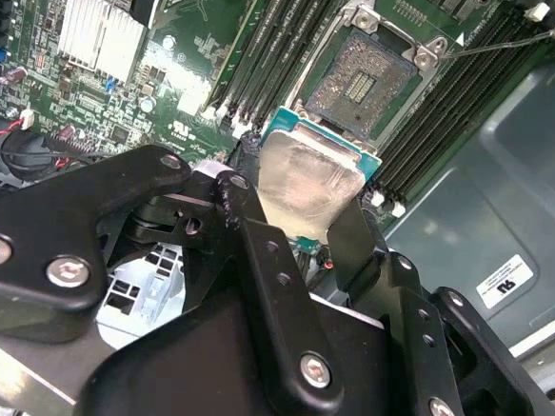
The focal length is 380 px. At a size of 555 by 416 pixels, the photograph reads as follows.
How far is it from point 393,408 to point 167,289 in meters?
0.233

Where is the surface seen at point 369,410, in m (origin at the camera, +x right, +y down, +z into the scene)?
(0.017, 0.037, 0.068)

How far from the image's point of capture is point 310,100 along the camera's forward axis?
254 millimetres

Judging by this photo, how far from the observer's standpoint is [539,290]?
0.179m

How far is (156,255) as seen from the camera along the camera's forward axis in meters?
0.331

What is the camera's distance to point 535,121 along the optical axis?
0.757 ft

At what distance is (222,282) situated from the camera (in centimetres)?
9.2

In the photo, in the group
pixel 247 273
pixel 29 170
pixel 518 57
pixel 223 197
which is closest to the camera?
pixel 247 273

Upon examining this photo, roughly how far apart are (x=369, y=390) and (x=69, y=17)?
0.830ft

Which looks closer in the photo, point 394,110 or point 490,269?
point 490,269

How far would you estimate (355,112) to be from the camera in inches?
10.19

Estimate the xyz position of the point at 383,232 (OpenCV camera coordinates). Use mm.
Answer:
(90, 21, 322)

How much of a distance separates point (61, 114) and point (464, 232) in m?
0.287

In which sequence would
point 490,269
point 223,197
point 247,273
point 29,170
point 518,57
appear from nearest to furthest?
1. point 247,273
2. point 223,197
3. point 490,269
4. point 518,57
5. point 29,170

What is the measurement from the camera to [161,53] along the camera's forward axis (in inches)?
9.51

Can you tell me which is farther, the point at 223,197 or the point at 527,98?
the point at 527,98

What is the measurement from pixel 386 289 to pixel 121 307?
0.231m

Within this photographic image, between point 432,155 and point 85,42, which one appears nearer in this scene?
point 85,42

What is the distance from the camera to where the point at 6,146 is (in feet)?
0.887

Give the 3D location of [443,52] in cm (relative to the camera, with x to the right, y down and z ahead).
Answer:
(10.5, -9.8, 23.8)

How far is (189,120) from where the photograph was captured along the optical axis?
0.268 m

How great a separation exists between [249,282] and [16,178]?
0.916ft

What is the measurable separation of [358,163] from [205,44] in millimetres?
149
